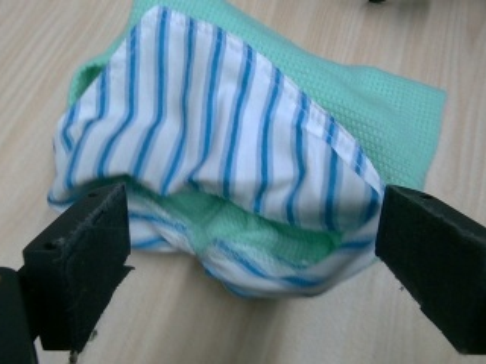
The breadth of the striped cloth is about 83 mm.
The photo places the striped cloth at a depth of 134 mm.
